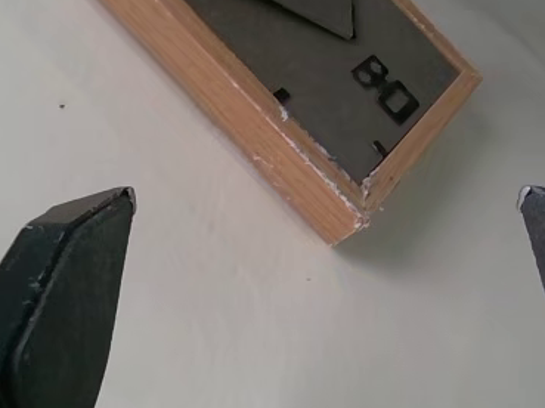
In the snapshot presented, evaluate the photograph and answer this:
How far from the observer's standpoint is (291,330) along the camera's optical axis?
189 mm

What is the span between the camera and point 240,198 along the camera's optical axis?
0.203 meters

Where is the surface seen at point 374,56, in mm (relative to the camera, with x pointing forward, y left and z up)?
(242, -43, 62)

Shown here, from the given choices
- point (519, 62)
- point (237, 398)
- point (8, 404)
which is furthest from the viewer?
point (519, 62)

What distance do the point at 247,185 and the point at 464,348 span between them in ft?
0.326

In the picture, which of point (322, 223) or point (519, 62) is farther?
point (519, 62)

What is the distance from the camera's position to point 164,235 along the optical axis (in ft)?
0.606

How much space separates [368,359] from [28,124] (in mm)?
132

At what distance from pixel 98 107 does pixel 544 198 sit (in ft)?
0.472

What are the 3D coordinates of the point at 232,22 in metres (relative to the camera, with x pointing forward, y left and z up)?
(0.211, 0.015, 0.067)

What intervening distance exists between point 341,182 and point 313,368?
0.203ft

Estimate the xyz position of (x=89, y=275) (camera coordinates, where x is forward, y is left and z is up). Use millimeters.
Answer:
(81, 25, -10)

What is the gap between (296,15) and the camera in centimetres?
23.1

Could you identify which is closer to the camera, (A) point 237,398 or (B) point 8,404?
(B) point 8,404

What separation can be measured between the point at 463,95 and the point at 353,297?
11.4cm

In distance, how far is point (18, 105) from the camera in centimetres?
18.0

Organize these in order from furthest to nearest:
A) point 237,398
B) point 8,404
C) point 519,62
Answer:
1. point 519,62
2. point 237,398
3. point 8,404

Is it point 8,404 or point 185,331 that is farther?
point 185,331

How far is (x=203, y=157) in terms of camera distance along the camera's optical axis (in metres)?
0.203

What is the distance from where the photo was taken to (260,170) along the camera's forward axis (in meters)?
0.211

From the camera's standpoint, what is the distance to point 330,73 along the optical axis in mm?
224

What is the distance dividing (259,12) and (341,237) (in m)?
0.091

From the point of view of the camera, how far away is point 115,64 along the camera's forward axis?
203 mm
